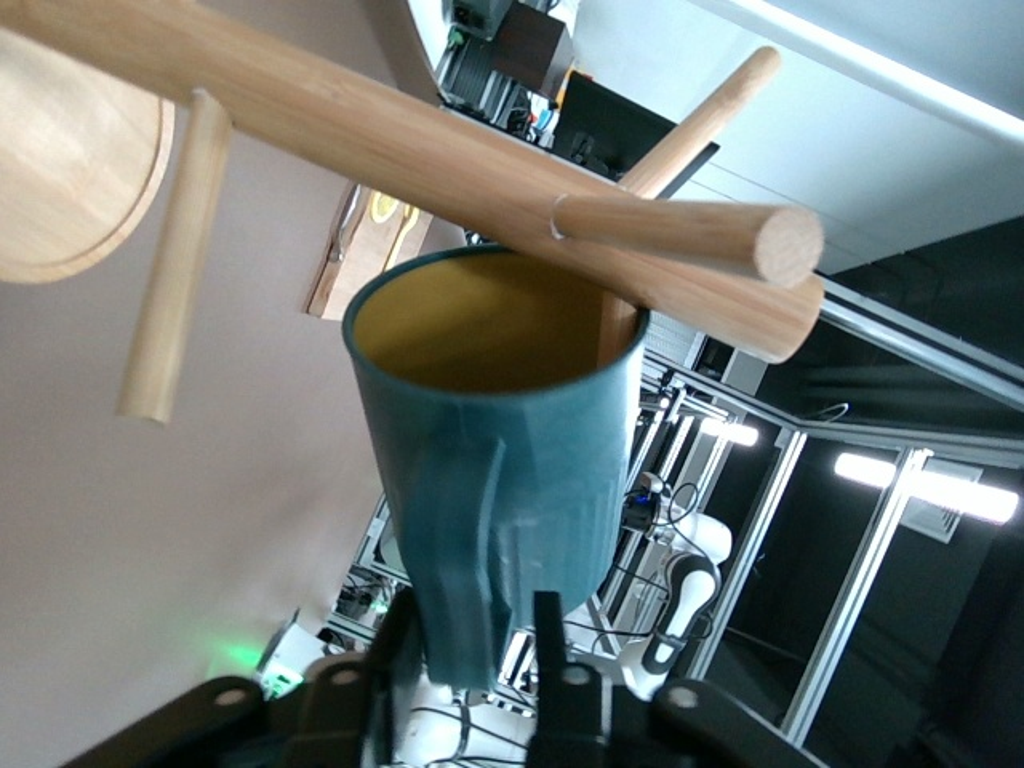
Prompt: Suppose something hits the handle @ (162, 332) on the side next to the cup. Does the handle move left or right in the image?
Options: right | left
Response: left

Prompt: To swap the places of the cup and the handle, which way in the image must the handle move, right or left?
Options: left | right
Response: right

